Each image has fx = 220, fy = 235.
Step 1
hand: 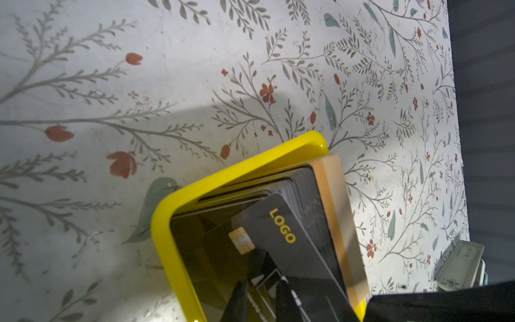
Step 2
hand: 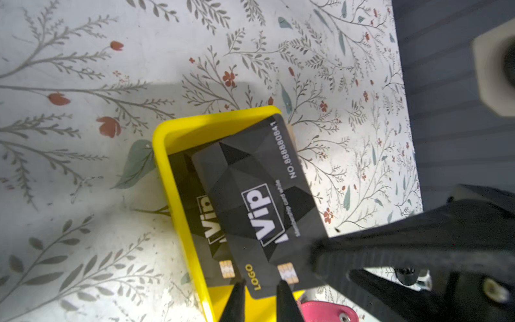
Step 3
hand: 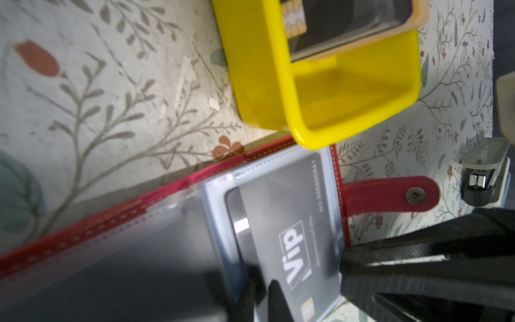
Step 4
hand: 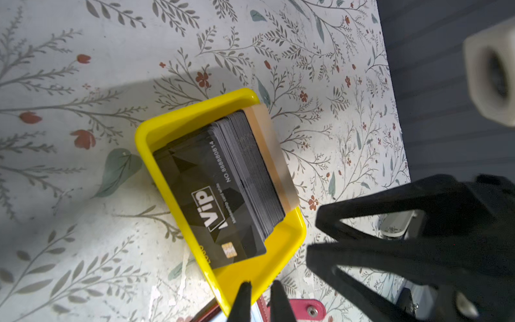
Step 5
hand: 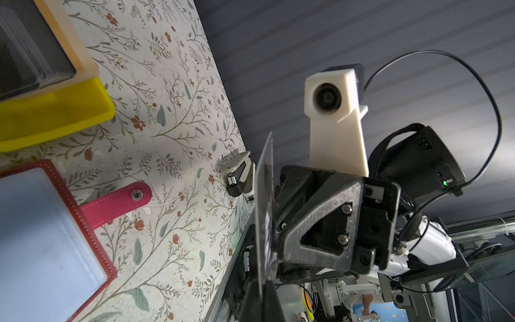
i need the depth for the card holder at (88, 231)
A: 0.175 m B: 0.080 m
A
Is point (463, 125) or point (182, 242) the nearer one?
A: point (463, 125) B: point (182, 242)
B
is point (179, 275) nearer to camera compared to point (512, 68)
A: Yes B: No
A
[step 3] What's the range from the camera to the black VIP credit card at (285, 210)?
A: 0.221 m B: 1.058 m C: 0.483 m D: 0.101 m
D
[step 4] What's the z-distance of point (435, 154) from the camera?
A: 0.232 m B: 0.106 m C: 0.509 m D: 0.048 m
C
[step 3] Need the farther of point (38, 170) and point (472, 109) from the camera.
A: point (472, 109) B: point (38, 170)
A
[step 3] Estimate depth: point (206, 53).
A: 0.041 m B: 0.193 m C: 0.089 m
C
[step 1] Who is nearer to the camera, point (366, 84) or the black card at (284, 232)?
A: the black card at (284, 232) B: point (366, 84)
A
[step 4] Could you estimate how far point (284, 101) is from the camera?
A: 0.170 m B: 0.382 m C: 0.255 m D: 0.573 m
C
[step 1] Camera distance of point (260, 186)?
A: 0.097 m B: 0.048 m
A
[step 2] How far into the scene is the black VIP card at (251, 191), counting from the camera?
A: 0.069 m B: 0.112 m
B
